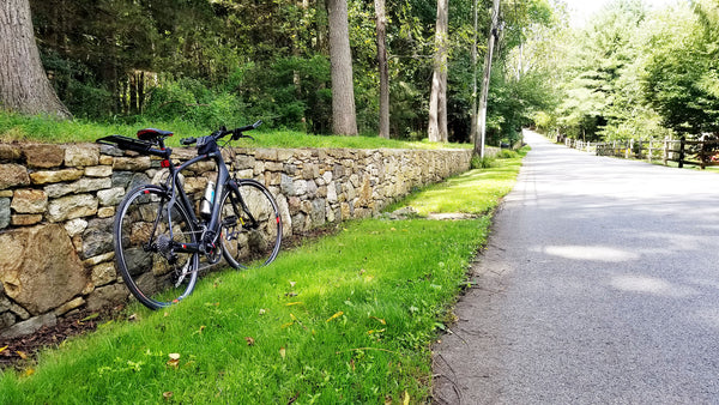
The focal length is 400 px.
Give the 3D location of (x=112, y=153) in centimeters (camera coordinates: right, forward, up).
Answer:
(-198, 316, 39)

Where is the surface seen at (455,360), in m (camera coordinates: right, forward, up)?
(0.59, 2.40, -0.96)

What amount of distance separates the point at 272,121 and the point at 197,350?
8758mm

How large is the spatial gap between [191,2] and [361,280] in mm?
11574

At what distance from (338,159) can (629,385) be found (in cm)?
548

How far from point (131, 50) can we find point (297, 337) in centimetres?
958

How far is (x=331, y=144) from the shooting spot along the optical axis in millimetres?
7223

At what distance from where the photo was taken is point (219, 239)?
3.76 m

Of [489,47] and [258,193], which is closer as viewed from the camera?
[258,193]

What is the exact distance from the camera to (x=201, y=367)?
7.14 ft

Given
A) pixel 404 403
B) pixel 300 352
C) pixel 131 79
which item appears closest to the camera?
pixel 404 403

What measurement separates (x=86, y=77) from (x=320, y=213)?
653 cm

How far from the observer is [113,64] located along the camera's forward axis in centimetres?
910

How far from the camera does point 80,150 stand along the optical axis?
2932 mm

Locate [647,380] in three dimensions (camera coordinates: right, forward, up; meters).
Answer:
(1.54, 2.12, -0.95)

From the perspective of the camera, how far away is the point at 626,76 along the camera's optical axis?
3247cm

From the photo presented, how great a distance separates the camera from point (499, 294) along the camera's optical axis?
3.44 metres

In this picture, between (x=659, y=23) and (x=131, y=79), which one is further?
(x=659, y=23)

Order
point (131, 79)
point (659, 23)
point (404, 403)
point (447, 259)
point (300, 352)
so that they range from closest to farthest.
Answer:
1. point (404, 403)
2. point (300, 352)
3. point (447, 259)
4. point (131, 79)
5. point (659, 23)

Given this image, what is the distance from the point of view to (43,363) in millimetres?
2277

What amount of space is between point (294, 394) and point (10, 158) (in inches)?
93.0

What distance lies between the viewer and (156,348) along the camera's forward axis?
2.33 meters

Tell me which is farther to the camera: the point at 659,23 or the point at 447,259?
the point at 659,23
